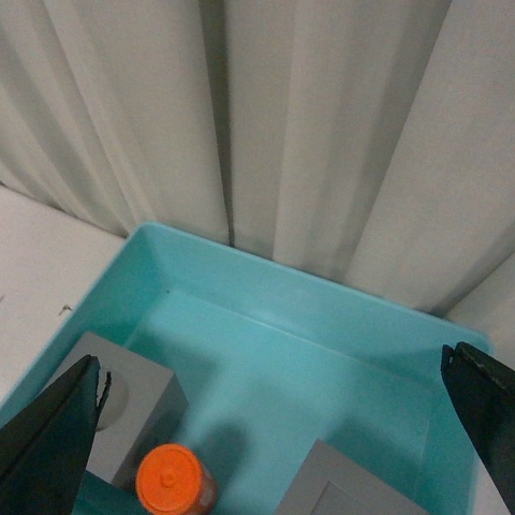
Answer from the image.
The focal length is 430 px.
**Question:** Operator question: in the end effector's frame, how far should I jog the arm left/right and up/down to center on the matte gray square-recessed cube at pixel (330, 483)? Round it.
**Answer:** right: 7 centimeters, down: 20 centimeters

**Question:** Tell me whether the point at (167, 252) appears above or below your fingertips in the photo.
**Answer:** above

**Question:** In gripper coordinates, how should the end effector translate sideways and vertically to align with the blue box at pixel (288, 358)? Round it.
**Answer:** right: 6 centimeters, down: 23 centimeters

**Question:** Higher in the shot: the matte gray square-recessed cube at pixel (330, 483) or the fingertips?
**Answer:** the fingertips

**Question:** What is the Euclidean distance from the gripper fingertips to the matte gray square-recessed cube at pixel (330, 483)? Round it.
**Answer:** 23 centimeters

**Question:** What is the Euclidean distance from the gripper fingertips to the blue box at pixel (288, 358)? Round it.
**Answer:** 34 centimeters

